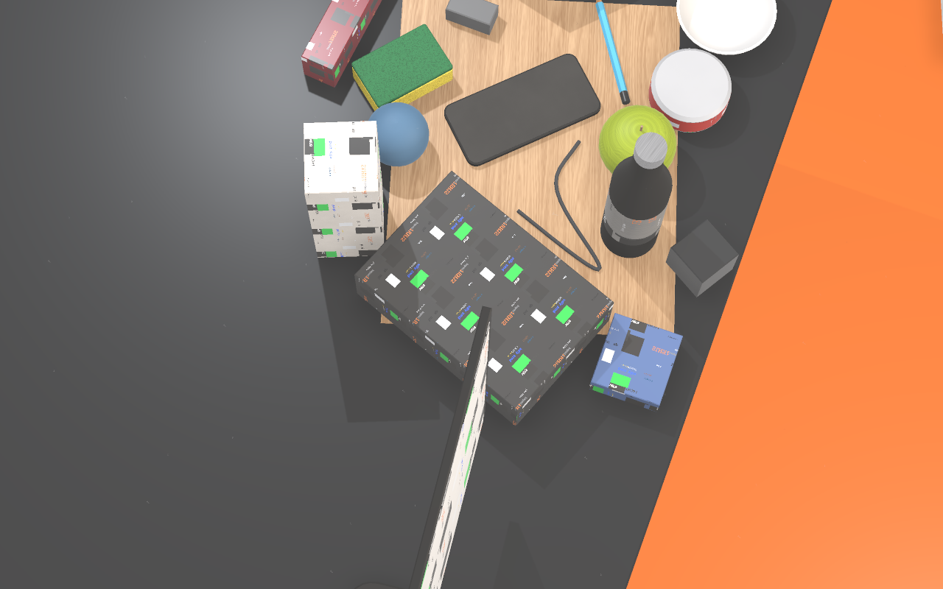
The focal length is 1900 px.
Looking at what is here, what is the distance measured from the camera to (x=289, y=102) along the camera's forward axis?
6.632 feet

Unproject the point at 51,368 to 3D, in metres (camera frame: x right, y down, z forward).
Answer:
(-0.426, 0.075, 1.930)

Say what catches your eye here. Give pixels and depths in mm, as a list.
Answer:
- phone (521, 110): 2013 mm
- cube (701, 258): 1921 mm

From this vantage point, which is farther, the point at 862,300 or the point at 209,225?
the point at 862,300

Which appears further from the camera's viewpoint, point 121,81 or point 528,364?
point 121,81

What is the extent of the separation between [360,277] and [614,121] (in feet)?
1.010

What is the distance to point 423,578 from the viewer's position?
4.773 ft

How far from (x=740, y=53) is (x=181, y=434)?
2.323 ft

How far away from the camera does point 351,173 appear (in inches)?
70.72

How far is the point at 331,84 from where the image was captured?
6.631 feet

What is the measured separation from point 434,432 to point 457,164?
0.954 feet

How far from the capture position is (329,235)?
190.5 centimetres

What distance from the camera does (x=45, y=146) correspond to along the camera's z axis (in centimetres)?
200.3

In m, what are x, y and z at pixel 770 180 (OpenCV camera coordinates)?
(0.455, -0.174, 2.888)

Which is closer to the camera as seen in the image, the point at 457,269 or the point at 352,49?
the point at 457,269

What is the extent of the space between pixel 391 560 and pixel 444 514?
359 millimetres

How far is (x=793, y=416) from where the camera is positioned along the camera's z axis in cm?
277.6

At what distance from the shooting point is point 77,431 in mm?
1910
